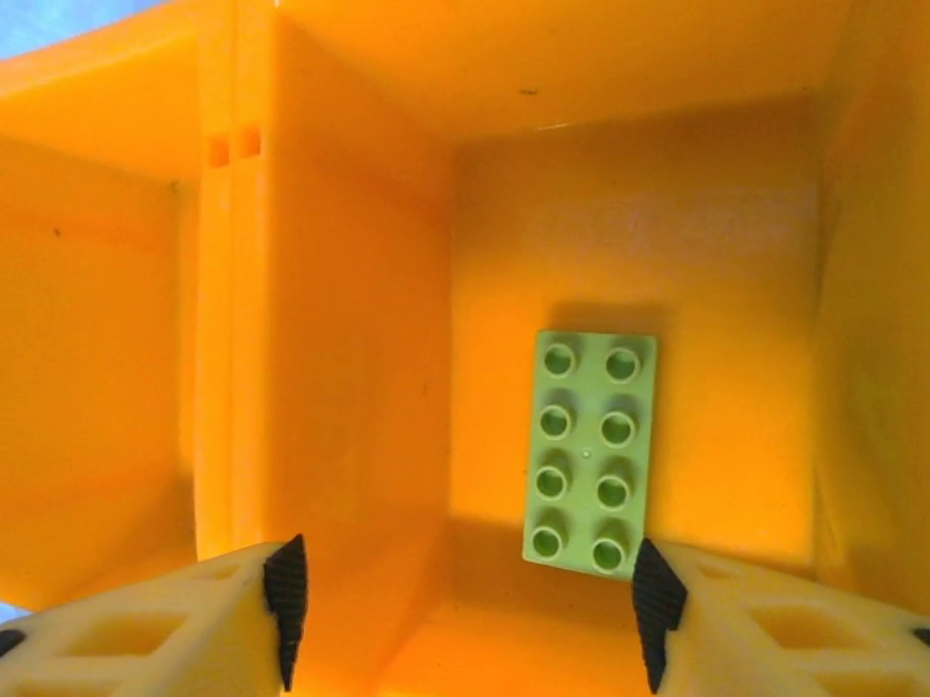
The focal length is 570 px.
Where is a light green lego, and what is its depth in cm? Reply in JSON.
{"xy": [592, 378], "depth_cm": 14.8}
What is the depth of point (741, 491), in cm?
14.4
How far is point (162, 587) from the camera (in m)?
0.073
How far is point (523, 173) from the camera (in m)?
0.166
